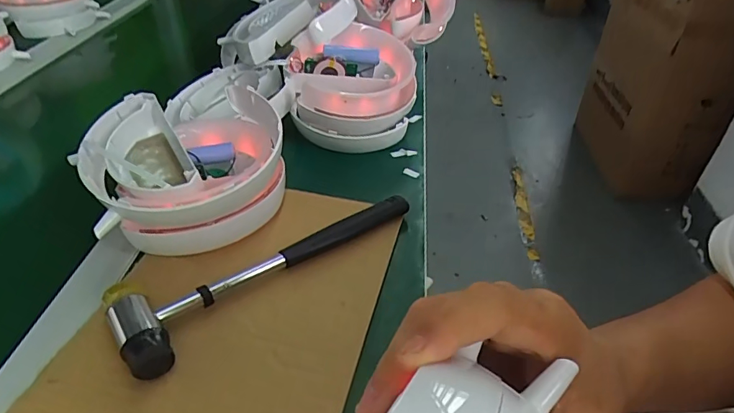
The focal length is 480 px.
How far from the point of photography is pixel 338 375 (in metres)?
0.33

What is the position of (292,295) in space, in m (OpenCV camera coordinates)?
(-0.057, 0.068, 0.366)

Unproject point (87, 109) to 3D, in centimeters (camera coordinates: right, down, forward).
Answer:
(-55.5, -19.3, 94.9)

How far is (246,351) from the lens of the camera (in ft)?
1.10

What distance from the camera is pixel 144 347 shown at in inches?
12.18

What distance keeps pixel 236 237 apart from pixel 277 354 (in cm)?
12.0

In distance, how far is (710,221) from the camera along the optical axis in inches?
57.79

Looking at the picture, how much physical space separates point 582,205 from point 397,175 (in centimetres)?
135.4

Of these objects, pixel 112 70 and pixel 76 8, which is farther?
pixel 112 70

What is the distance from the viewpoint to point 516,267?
4.979 feet

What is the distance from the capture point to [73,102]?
91.1 cm

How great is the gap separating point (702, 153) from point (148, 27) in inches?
66.27

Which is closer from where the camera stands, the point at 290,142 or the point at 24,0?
the point at 290,142

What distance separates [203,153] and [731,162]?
1523 millimetres

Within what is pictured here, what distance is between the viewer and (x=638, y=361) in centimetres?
24.7

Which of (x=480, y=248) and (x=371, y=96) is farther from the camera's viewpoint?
(x=480, y=248)

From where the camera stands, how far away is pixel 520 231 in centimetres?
149.7

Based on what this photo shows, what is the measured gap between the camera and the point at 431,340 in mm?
164

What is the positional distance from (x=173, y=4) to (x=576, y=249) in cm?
138.7

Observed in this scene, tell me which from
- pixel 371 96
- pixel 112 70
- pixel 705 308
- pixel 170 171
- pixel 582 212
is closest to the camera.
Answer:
pixel 705 308

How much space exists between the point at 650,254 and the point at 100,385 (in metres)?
1.65

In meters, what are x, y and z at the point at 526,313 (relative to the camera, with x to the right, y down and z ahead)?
(0.060, 0.040, 0.181)

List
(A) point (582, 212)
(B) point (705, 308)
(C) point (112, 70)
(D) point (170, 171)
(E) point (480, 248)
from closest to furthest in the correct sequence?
(B) point (705, 308) < (D) point (170, 171) < (C) point (112, 70) < (E) point (480, 248) < (A) point (582, 212)
